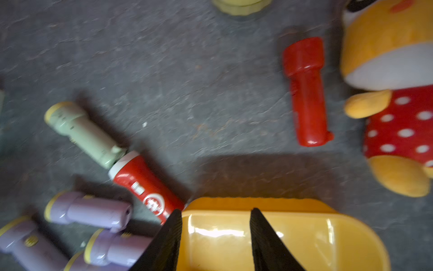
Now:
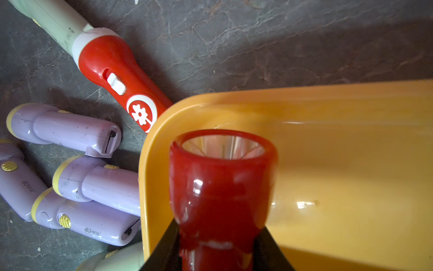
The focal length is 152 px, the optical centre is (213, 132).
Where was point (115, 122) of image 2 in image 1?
[127, 200]
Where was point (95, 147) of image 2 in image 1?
[117, 225]
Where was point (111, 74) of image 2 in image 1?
[135, 182]
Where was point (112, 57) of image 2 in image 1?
[136, 172]
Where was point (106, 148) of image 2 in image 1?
[124, 222]
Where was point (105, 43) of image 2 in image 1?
[131, 165]
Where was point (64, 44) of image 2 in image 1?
[99, 160]
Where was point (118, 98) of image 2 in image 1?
[139, 196]
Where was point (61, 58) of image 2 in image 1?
[82, 153]
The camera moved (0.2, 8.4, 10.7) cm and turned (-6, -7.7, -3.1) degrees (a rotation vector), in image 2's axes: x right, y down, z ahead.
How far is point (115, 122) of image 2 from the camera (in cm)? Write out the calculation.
In image 1: (127, 200)
Lens distortion: small, but non-square pixels can throw off triangulation
Depth by eye: about 18.4 cm
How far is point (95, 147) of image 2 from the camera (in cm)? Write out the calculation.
In image 1: (117, 225)
Lens distortion: small, but non-square pixels can throw off triangulation
Depth by eye: about 15.3 cm
